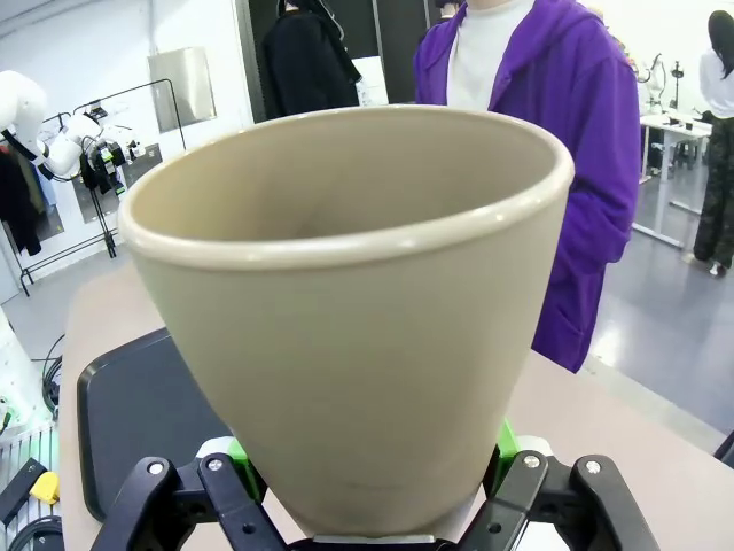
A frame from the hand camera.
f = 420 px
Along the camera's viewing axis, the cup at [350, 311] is 4.9cm out.
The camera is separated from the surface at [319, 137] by 10.8cm.
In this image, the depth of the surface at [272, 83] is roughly 222.2cm.
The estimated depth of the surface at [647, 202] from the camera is 341.8cm.
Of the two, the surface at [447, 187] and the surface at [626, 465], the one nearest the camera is the surface at [447, 187].
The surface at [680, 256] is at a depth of 255.7cm.
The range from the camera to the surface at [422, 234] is 4.6cm.
